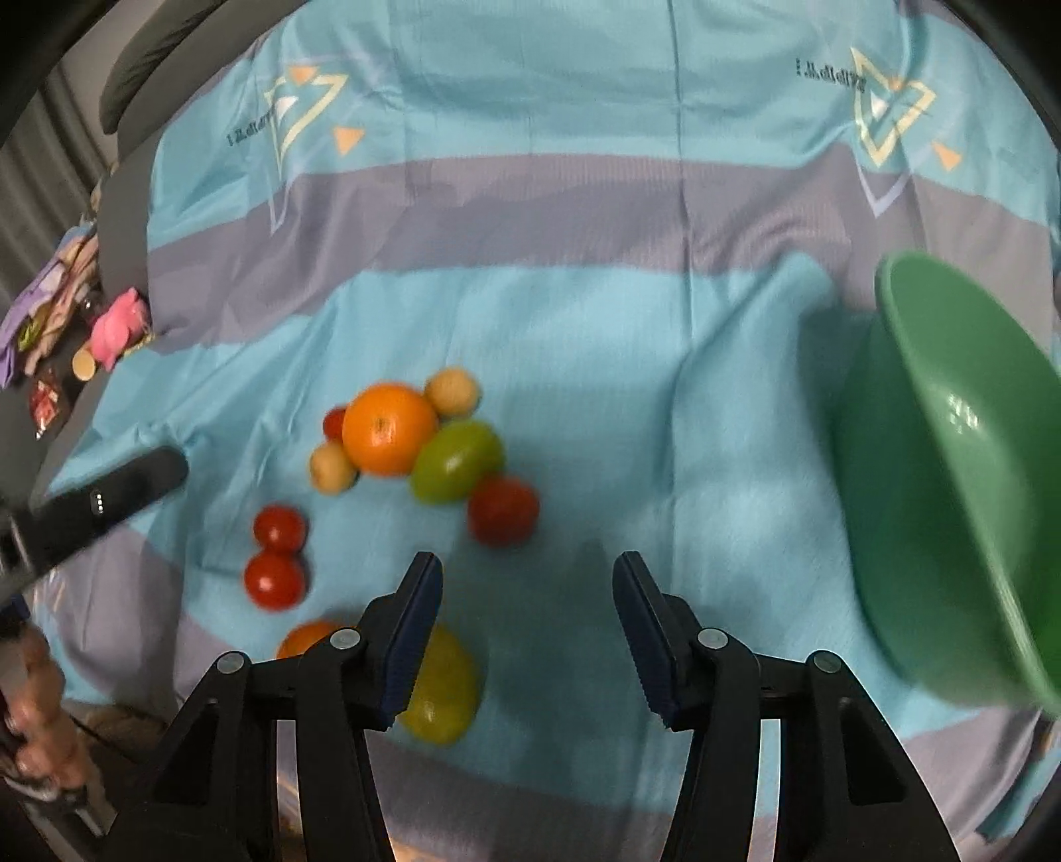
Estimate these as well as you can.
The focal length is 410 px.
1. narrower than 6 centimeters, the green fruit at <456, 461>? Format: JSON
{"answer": true}
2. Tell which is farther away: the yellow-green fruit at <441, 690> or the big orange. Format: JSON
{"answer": "big orange"}
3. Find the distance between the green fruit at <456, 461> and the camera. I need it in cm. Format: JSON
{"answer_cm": 15.9}
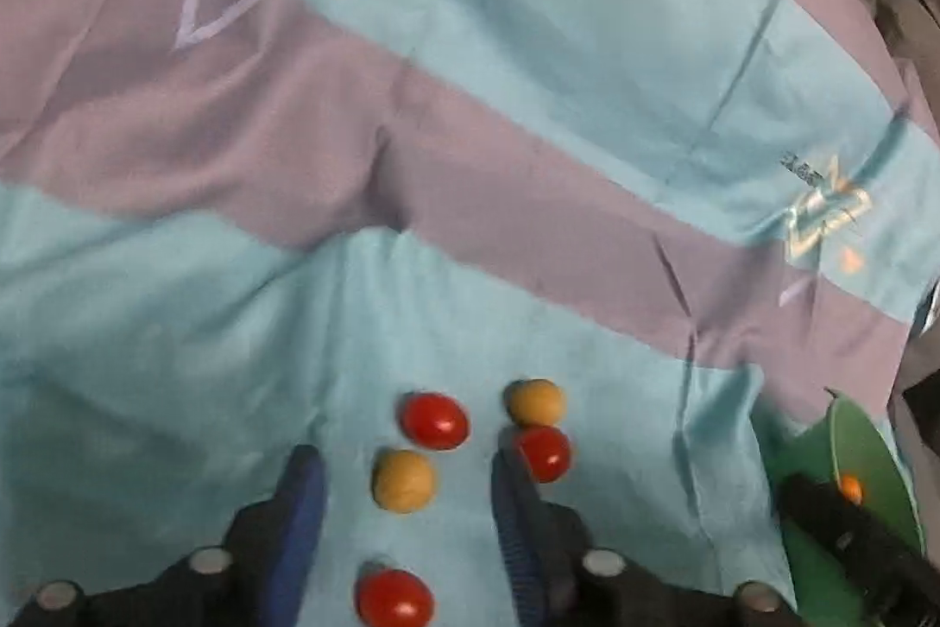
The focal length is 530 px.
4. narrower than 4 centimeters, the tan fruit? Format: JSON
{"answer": true}
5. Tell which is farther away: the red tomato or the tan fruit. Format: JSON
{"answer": "red tomato"}
